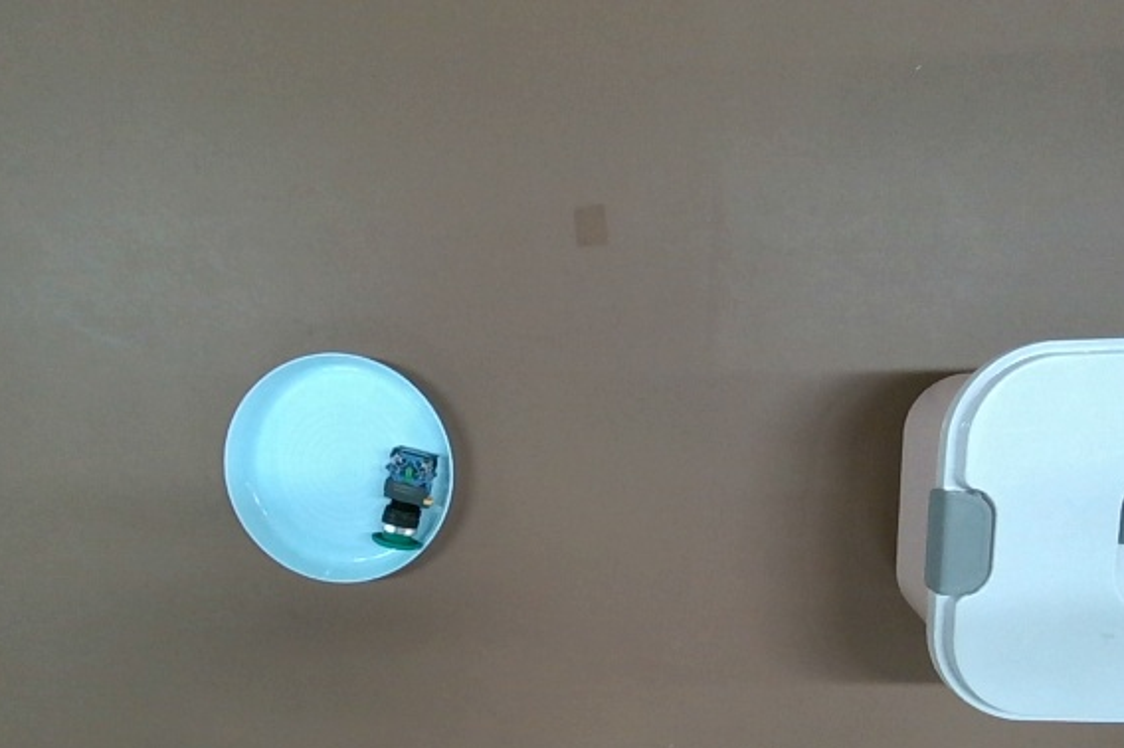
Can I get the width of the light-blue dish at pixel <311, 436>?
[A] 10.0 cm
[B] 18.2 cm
B

